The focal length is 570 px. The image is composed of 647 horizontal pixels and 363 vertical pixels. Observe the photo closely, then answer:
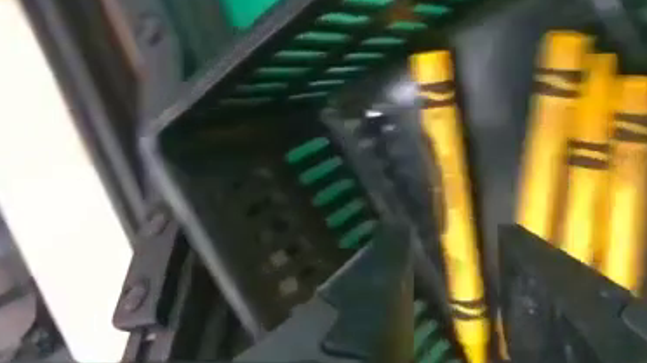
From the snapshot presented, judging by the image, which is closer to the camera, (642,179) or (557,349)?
(557,349)

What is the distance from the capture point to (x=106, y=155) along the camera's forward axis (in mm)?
210

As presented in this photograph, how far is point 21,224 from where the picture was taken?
0.298m

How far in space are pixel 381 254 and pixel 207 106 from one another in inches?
2.21

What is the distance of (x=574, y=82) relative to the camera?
4.76 inches

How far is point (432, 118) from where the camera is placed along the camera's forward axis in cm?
14.5

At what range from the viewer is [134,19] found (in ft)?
0.553

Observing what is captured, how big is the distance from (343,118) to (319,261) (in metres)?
0.041

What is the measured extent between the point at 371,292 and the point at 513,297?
25 millimetres

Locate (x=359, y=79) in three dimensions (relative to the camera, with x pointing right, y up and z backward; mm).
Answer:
(10, 28, -154)

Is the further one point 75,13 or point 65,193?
point 65,193

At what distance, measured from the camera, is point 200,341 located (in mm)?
147

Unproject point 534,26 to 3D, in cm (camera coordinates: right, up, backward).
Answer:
(5.0, 3.7, -12.6)

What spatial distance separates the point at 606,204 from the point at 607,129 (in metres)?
0.018

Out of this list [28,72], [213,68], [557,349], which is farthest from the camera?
[28,72]

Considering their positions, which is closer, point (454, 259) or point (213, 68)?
point (213, 68)

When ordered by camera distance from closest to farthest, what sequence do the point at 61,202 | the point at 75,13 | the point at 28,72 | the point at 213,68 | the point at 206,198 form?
the point at 213,68
the point at 206,198
the point at 75,13
the point at 28,72
the point at 61,202

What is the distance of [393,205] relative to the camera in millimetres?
164

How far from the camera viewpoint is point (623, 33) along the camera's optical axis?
0.116m

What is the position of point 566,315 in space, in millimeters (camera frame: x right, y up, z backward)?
(30, -16, -66)

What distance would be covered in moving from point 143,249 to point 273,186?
3.8 centimetres

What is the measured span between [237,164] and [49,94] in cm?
14.2

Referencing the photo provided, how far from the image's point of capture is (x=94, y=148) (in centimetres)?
21.1
